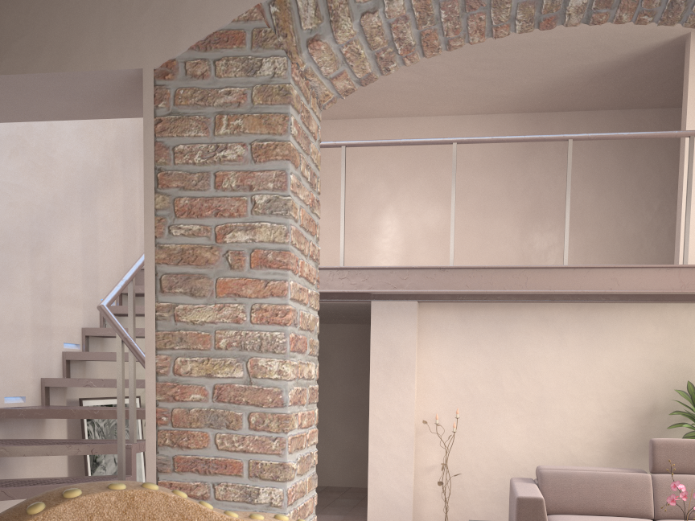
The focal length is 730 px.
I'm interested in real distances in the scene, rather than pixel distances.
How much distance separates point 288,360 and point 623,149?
697 cm

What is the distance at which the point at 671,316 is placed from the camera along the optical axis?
20.1 ft

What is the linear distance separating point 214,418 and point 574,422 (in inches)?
185

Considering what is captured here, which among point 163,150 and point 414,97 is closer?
point 163,150

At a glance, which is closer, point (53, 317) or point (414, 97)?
point (53, 317)

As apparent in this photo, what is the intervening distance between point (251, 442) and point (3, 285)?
3.07 metres

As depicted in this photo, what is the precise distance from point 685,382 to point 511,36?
3276mm

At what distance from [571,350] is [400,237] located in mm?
2825

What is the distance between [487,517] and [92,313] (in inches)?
144

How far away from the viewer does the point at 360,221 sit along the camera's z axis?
8.62m

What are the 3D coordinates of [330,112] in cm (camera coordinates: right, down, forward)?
(-18, -156, 863)

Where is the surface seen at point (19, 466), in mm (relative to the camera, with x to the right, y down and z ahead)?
(-2087, 1288, 4531)

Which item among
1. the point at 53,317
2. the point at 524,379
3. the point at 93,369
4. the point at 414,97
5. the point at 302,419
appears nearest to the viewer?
the point at 302,419

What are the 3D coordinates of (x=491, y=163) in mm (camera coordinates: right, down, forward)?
(1589, -1027, 8455)

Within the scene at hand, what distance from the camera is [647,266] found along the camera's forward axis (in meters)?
5.52

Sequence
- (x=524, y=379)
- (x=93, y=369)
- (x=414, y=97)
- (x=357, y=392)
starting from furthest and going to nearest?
(x=357, y=392), (x=414, y=97), (x=524, y=379), (x=93, y=369)

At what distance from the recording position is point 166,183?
2.30m

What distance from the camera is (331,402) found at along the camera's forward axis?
29.3 ft

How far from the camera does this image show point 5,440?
4.25m

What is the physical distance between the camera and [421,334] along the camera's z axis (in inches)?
255

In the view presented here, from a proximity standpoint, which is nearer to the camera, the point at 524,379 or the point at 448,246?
the point at 524,379

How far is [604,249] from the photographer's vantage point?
8.08 metres

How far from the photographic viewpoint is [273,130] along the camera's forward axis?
226 cm
